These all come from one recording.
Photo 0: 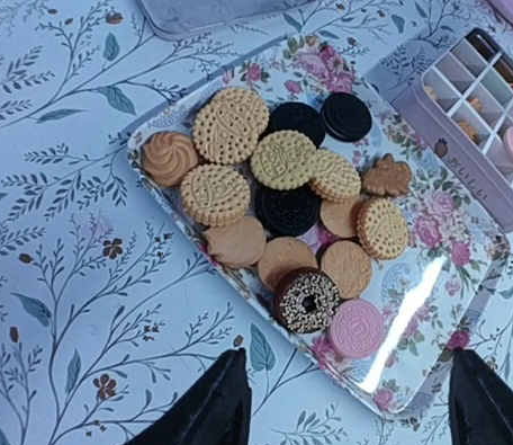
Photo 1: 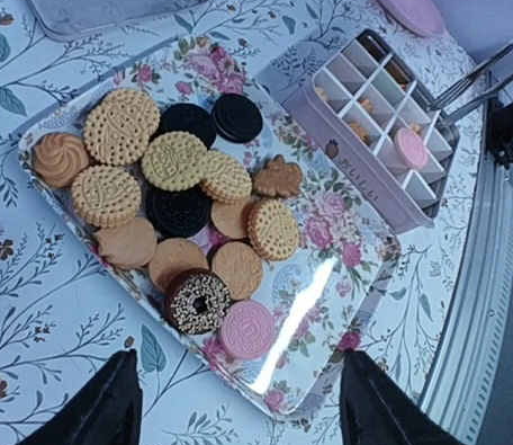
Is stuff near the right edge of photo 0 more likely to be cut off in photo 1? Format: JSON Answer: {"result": "no"}
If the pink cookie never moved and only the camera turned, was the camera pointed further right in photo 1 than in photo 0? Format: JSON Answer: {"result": "yes"}
